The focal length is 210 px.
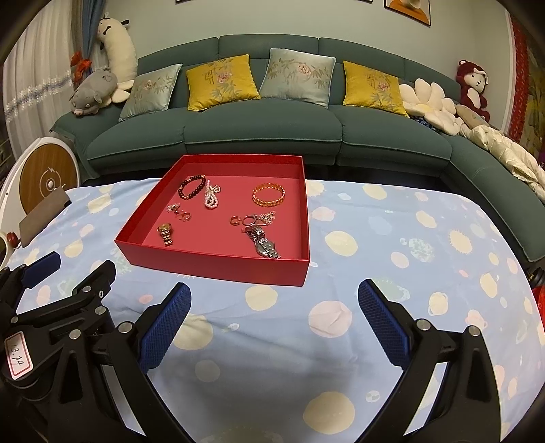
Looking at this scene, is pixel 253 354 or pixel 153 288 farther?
pixel 153 288

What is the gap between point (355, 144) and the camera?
816 millimetres

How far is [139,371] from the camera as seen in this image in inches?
1.70

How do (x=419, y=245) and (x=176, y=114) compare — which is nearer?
(x=419, y=245)

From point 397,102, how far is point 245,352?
1.389 metres

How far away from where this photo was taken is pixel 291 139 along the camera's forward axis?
0.816m

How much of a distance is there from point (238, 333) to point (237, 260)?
75 mm

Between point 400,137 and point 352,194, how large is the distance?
711mm

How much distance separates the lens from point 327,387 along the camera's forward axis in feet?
0.464

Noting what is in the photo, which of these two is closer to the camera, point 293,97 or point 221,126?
point 221,126

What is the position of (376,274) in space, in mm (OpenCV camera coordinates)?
(131, 68, 236)

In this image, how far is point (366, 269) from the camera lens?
0.243 metres

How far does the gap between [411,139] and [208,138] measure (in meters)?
0.944

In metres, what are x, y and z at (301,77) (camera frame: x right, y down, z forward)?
(0.162, -0.813, 0.979)

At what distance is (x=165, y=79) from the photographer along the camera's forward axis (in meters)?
0.984

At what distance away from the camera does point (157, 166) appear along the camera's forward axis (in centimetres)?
92.5

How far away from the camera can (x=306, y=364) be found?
0.161 meters
